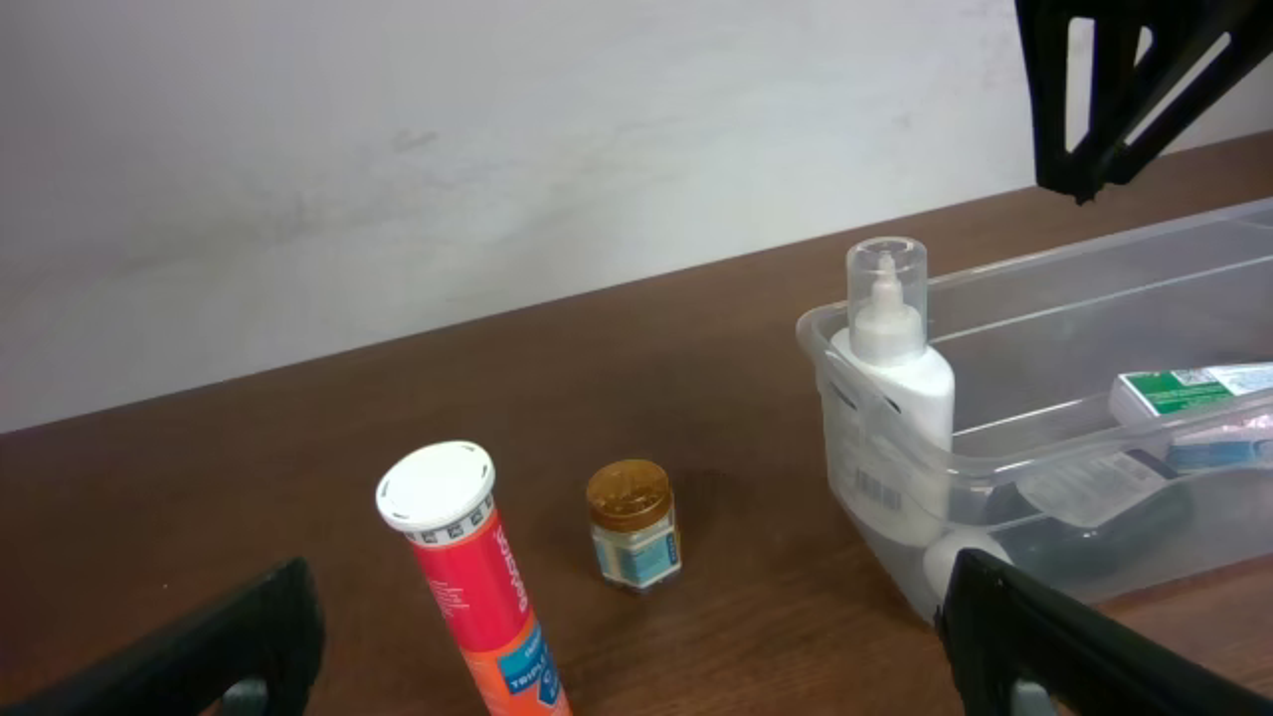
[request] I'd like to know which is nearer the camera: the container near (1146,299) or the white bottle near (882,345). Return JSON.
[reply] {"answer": "white bottle"}
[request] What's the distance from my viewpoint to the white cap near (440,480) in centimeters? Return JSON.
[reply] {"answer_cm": 18.2}
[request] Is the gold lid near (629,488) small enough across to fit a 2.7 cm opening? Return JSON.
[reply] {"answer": false}
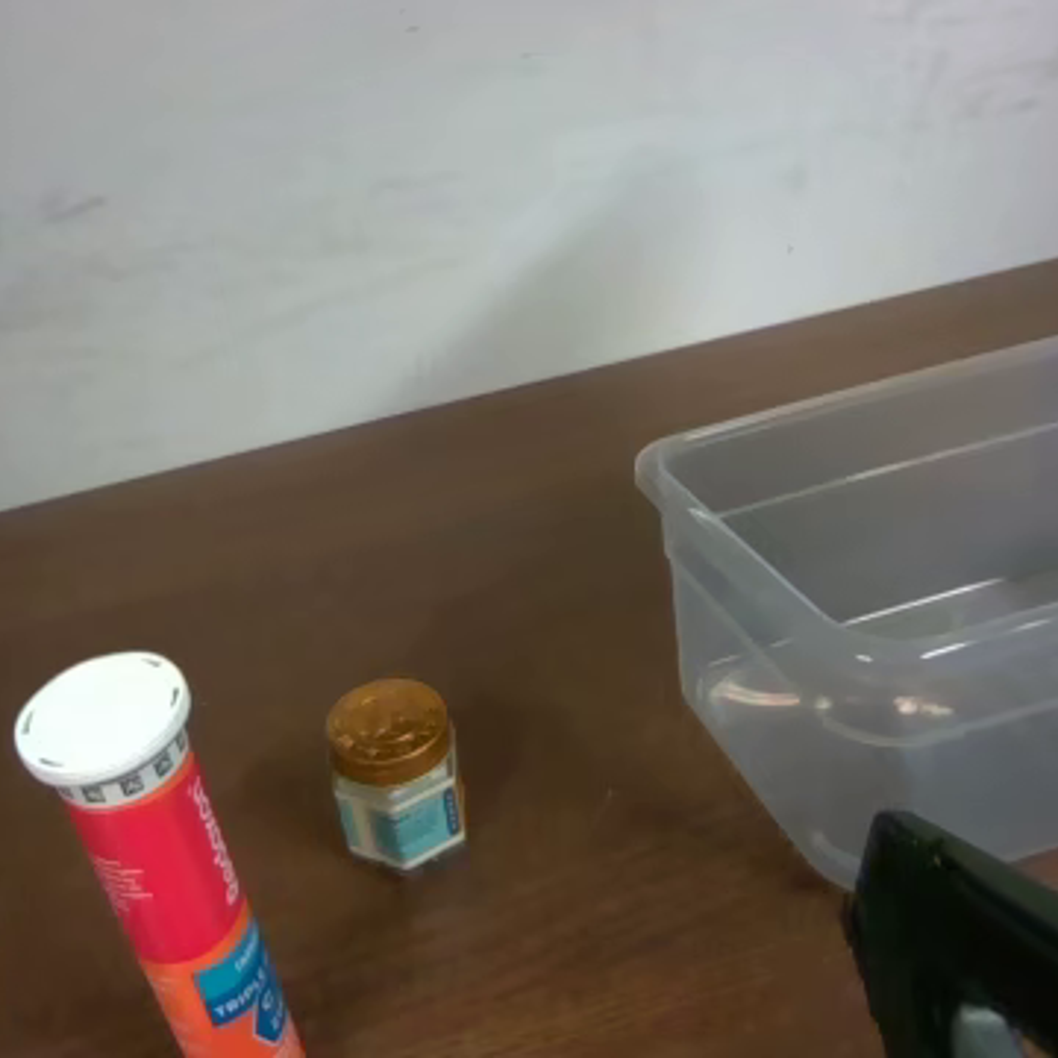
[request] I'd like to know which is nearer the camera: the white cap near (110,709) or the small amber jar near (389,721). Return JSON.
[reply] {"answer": "white cap"}
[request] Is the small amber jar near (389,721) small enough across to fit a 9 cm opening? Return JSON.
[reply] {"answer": true}
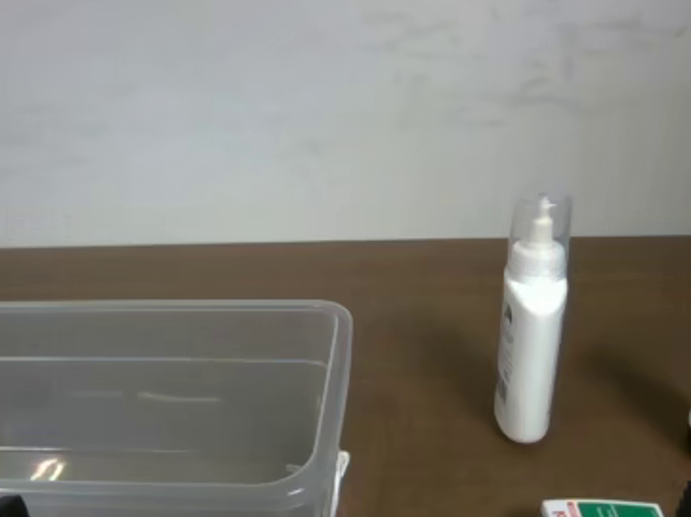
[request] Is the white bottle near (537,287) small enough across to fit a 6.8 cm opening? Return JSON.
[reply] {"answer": true}
